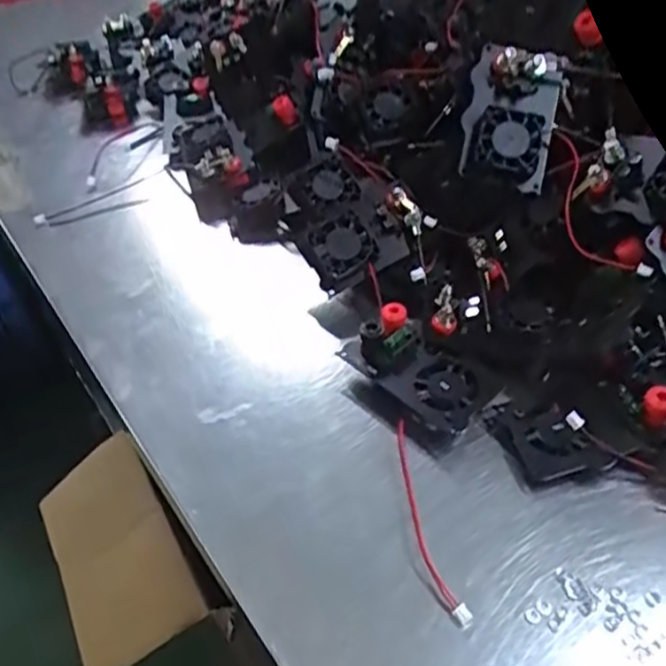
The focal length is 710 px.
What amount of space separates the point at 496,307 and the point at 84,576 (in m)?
0.63

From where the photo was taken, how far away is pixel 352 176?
53.0 cm

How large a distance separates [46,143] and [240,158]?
0.660ft

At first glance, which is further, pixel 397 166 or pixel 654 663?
pixel 397 166

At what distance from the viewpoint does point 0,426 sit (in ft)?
4.46

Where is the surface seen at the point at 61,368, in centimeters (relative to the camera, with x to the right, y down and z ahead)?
(-56.8, 7.5, 147.6)

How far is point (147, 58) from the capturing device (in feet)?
2.25

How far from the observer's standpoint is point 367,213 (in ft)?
1.59

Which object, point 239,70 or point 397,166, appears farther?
point 239,70

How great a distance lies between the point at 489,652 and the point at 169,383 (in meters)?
0.25

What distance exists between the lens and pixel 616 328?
0.40m

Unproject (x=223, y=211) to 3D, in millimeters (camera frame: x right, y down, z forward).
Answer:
(-87, -96, 558)

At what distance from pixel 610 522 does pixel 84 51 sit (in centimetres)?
62.7

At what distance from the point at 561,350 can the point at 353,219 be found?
0.16m

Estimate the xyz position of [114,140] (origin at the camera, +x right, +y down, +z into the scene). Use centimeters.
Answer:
(-19.4, -17.1, 62.6)

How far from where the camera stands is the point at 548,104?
0.45 m

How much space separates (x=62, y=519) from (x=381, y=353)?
64.0 cm

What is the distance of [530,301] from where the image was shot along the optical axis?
0.45m

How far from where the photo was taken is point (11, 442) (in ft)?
4.48

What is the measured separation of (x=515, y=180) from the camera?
0.45 metres

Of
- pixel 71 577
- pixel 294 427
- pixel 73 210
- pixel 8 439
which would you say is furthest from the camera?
pixel 8 439

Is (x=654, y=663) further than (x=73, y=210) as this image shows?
No

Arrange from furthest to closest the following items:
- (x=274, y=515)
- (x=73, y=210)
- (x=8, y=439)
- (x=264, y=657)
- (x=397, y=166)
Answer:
(x=8, y=439) > (x=264, y=657) > (x=73, y=210) > (x=397, y=166) > (x=274, y=515)
